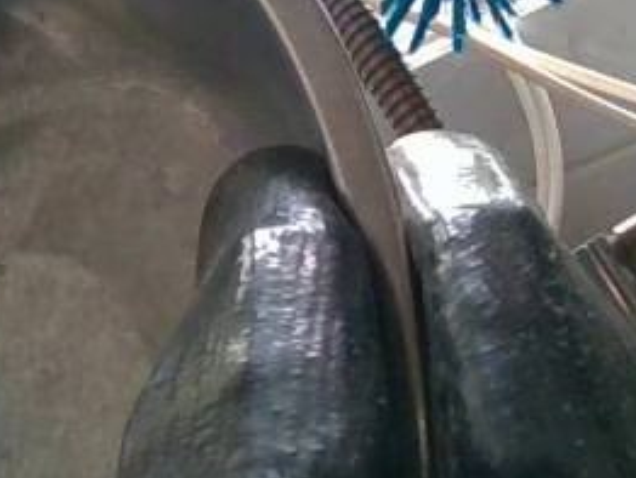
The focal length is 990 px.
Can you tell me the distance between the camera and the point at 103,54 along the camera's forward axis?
152 mm

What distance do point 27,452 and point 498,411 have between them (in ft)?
0.368

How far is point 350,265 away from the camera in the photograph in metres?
0.072

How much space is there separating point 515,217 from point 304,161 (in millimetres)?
21

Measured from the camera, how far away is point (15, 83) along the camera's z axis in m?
0.164

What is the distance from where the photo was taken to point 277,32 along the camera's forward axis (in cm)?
9.0

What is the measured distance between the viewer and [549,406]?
60 millimetres

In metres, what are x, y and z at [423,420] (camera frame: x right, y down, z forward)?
(0.008, 0.013, 0.072)

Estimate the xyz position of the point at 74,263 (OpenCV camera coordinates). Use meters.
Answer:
(-0.040, 0.004, 0.157)

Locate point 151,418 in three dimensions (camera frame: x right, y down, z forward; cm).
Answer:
(-1.1, 1.2, 6.4)

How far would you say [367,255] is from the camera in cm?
7.6

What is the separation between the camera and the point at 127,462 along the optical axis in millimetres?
64

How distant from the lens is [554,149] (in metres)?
0.403

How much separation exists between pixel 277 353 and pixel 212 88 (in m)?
0.081

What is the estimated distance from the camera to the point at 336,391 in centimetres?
6.2

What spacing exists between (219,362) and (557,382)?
22 mm

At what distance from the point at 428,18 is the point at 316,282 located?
0.242m
